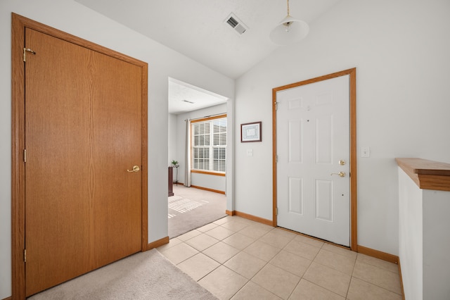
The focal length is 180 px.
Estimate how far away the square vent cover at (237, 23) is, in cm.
240.5
